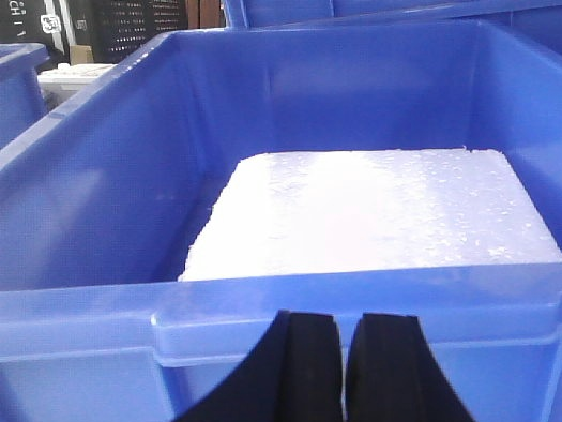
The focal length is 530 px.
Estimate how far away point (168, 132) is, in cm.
50.2
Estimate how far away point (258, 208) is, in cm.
42.0
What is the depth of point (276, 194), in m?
0.44
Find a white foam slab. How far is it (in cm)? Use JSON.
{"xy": [376, 214], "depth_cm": 39.9}
